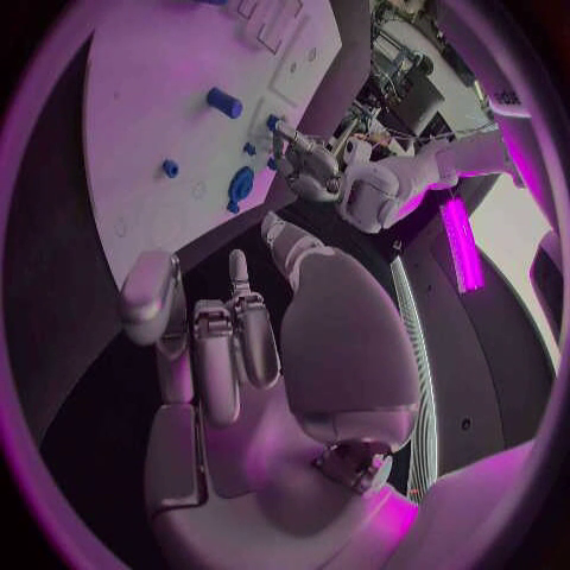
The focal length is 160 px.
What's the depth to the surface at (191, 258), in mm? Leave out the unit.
294
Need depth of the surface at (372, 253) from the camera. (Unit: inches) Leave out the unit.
91.2
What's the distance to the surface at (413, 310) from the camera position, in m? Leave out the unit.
1.592
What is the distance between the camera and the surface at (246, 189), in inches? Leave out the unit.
11.0
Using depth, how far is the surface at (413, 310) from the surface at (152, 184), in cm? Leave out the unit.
236.3
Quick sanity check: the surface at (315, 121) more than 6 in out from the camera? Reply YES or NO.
YES
